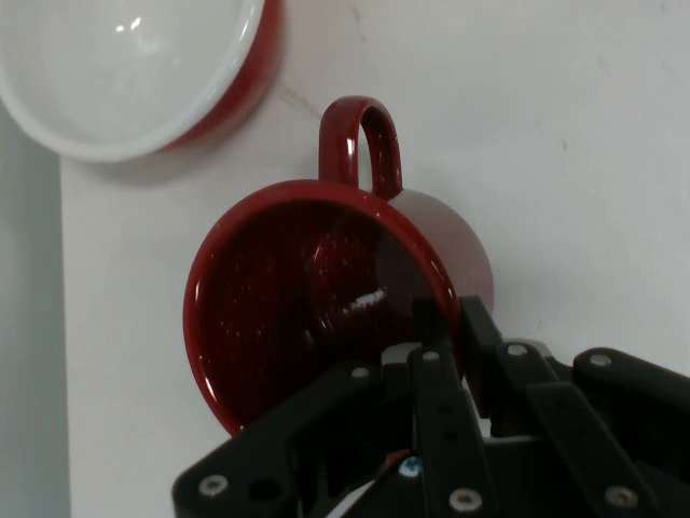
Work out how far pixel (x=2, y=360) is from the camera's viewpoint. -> It's roughly 47.8 cm from the lens.
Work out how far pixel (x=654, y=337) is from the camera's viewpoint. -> It's roughly 25.6 cm from the lens.
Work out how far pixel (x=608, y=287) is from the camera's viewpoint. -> It's roughly 26.3 cm from the lens.
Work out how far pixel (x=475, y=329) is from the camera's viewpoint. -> It's roughly 16.8 cm from the lens.
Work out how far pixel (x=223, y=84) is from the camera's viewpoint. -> It's roughly 26.5 cm from the lens.
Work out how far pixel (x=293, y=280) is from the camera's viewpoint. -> It's roughly 25.2 cm from the lens.
